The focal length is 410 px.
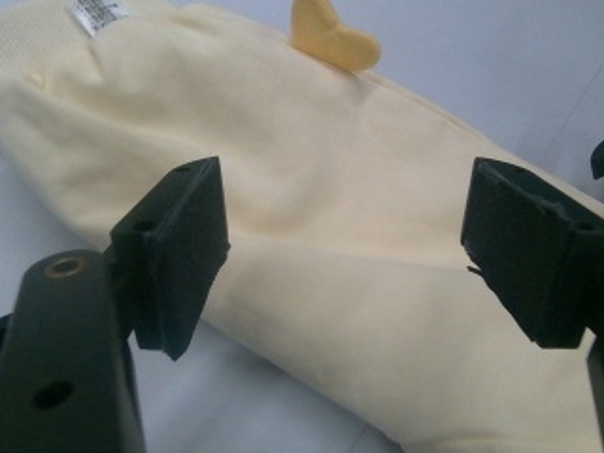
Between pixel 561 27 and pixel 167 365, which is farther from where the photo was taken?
pixel 561 27

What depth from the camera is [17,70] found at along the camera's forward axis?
6.77 inches

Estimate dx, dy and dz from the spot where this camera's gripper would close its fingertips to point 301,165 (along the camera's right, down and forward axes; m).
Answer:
(-0.009, -0.024, 0.083)

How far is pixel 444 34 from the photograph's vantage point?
295mm

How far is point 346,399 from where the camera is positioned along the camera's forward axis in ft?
0.500

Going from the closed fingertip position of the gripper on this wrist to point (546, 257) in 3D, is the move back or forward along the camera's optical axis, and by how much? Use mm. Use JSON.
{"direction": "back", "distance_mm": 29}

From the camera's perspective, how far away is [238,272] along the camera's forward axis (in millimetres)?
156

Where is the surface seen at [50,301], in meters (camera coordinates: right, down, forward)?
(-0.041, 0.012, 0.068)

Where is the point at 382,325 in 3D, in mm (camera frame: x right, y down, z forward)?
(31, 38, 156)

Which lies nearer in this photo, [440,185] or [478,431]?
[478,431]

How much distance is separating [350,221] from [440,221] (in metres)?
0.047

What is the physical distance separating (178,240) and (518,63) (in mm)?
307

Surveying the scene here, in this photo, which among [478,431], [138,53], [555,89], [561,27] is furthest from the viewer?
[561,27]

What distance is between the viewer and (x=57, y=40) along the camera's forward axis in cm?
18.5

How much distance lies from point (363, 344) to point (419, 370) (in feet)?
0.078

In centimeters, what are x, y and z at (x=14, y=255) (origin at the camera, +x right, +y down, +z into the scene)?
(-11.2, 1.1, 16.2)

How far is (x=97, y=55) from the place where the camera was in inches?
7.08

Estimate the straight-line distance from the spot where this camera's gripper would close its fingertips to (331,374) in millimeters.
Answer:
75

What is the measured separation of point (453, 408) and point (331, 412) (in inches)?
1.81

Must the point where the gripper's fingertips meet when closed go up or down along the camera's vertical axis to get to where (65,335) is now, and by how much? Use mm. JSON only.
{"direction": "down", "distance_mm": 21}

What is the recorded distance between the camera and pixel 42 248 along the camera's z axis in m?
0.166

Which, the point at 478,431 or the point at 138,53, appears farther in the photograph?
the point at 138,53

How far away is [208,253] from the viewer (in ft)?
0.335

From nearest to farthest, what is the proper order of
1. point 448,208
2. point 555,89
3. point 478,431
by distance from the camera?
point 478,431, point 448,208, point 555,89

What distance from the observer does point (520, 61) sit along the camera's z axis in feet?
0.979

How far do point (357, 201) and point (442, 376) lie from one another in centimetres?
8.5
